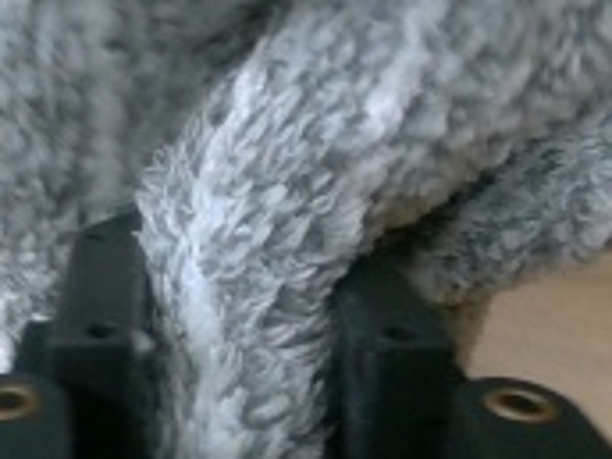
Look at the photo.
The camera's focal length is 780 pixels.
The distance from the spot at (393, 197) to the cloth at pixel (279, 357) is 2.2 cm.
In camera coordinates, the cloth at pixel (279, 357) has a depth of 8.3 cm.
The estimated depth of the spot at (311, 97) from the camera is 8.4 cm.
The camera's distance to the spot at (233, 190) comes out to 8.4 cm.
Along the camera's viewing axis, the spot at (307, 190) is 8.5 cm out.
From the look of it, the spot at (350, 272) is 9.0 cm from the camera.
Seen from the camera, the spot at (393, 197) lies at a depth of 8.8 cm.
